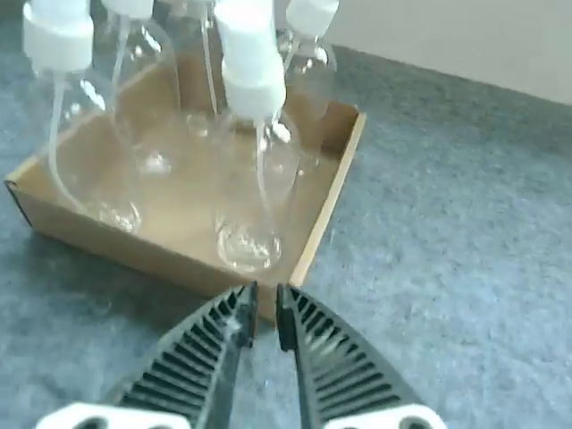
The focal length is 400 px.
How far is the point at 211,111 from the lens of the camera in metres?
0.295

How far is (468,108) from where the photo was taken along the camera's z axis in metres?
0.375

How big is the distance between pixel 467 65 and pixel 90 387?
0.415 metres

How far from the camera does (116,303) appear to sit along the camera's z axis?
201 millimetres

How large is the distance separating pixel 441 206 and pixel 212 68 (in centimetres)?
18.0

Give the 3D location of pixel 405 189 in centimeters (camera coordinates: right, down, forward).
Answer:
(7.8, -1.8, 28.8)

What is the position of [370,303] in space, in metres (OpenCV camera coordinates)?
(0.041, 0.049, 0.222)

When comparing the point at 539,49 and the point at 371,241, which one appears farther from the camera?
the point at 539,49

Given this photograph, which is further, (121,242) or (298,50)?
(298,50)

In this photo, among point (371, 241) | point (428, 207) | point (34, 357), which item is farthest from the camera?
point (428, 207)

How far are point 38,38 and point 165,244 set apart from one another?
0.118m

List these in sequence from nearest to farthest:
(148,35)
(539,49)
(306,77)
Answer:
(148,35) < (306,77) < (539,49)

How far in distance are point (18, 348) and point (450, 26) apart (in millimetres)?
414

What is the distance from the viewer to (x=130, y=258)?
0.204 metres

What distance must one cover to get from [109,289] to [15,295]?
0.043 meters

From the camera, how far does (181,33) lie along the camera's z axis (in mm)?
239

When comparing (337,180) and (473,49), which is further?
(473,49)

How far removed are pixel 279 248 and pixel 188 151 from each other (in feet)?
0.331

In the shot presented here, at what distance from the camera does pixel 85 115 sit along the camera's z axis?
0.168 metres

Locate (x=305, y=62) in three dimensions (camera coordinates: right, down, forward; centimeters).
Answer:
(0.5, -8.2, 21.7)

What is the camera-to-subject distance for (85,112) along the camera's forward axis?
0.168 metres

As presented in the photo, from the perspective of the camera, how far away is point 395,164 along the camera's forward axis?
305 mm

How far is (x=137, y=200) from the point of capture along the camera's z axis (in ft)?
0.801
